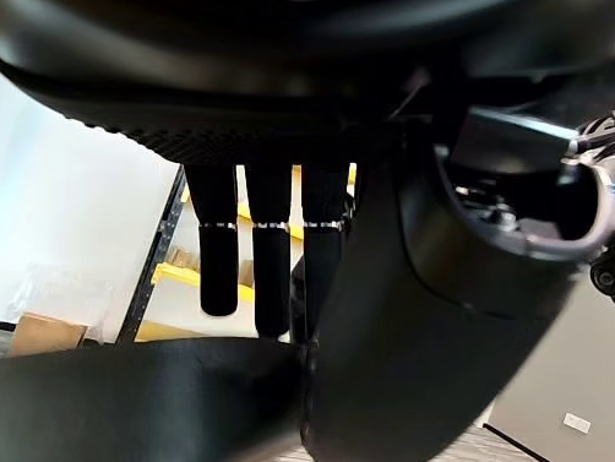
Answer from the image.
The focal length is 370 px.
Which is closer to the camera if you compare pixel [404, 229] and pixel [213, 455]?
pixel [404, 229]

Which is closer to the camera if you compare pixel [189, 139] and pixel [199, 402]?
pixel [189, 139]

Estimate depth: pixel [518, 302]. Report lengths in inches.
2.4 in

dist pixel [346, 354] to pixel [518, 302] in inches?
1.4 in

How much distance lies between pixel [404, 229] and pixel [358, 211], point to point in inches?
0.5 in

How much is the distance from pixel [189, 139] to pixel [199, 402] in inches?
2.9 in

